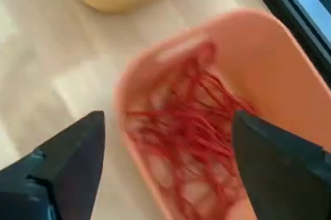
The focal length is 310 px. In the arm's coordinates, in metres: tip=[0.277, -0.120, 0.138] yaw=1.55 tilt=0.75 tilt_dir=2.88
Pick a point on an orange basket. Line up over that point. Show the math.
Orange basket: at (291, 67)
Going straight down, the gripper lands at: (113, 161)
Offset right in the image ≈ 0.127 m
Offset up in the image ≈ 0.067 m
Image right, in the arm's axes = (cos(yaw), sin(yaw)) = (cos(1.55), sin(1.55)) = (0.021, 1.000)
Image up, in the arm's axes = (-sin(yaw), cos(yaw)) = (-1.000, 0.021)
Move = offset right * image right + offset up * image up = 0.127 * (0.021, 1.000) + 0.067 * (-1.000, 0.021) = (-0.064, 0.128) m
Target = tip + move = (0.277, -0.120) + (-0.064, 0.128) = (0.213, 0.008) m
Distance to move = sqrt((-0.064)^2 + 0.128^2) = 0.143 m
Lined up to begin with (within 0.02 m)? 0.143 >= 0.02, so no
